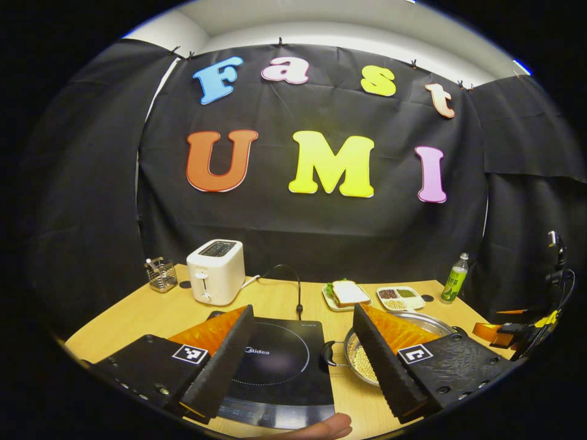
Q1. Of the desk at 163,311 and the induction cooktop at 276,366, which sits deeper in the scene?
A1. The desk sits farther back.

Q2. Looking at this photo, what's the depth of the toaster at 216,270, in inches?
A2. Its depth is about 17.6 in.

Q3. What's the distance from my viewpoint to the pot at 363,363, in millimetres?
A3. About 231 mm from the camera.

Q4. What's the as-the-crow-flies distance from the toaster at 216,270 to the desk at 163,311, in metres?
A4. Just about 0.214 m.

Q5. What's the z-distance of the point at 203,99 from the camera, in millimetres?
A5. 653 mm.

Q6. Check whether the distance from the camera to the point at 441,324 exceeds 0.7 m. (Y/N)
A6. N

